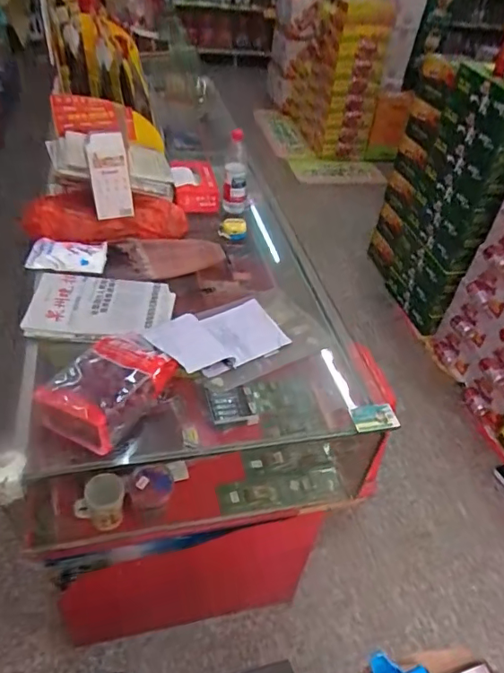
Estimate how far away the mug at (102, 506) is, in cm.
94.4
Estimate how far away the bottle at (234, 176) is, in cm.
141.3
